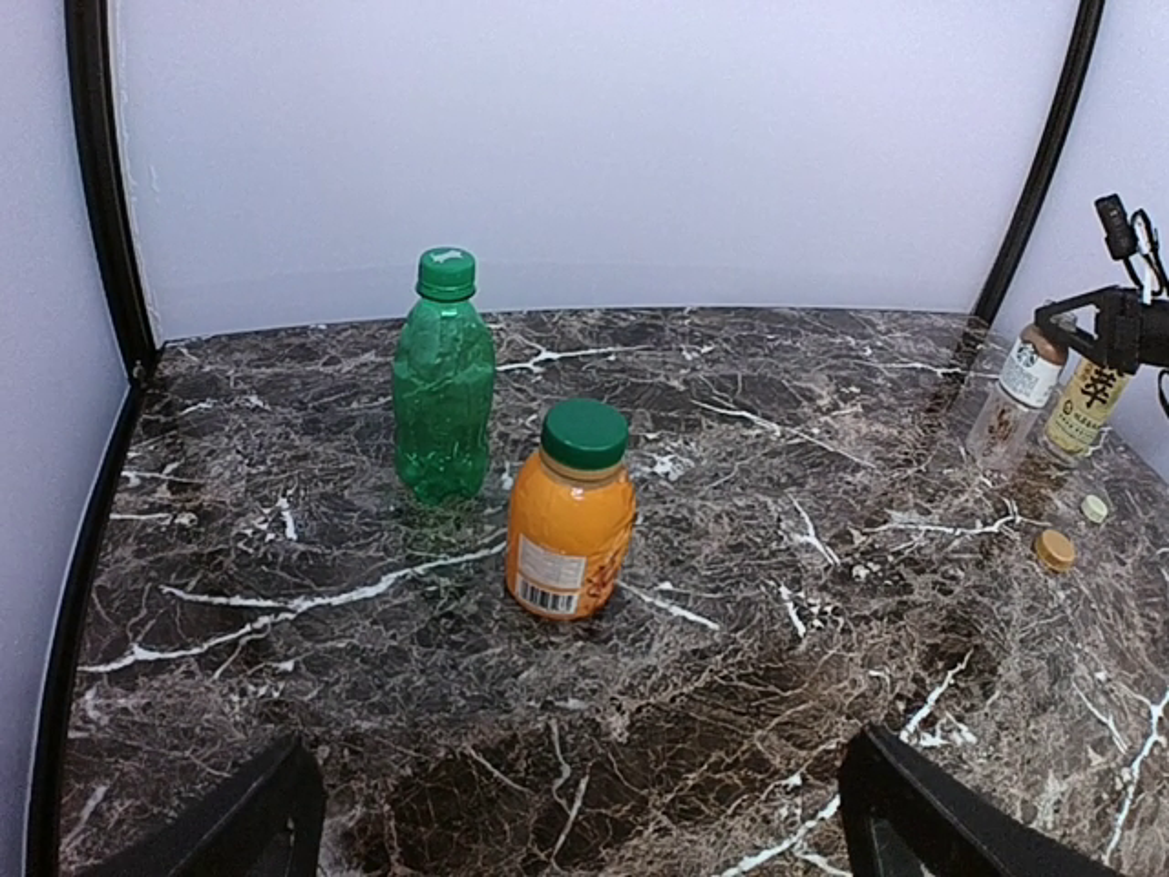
The slim green bottle located at x=444, y=384 stays where it is. Does the orange juice bottle located at x=572, y=521 need to move up or down in the image to get there?

up

Is the orange juice bottle located at x=572, y=521 too wide for fingers limited to a 3 cm opening?

yep

Is the slim green bottle located at x=444, y=384 wider than 10 cm in width?

nope

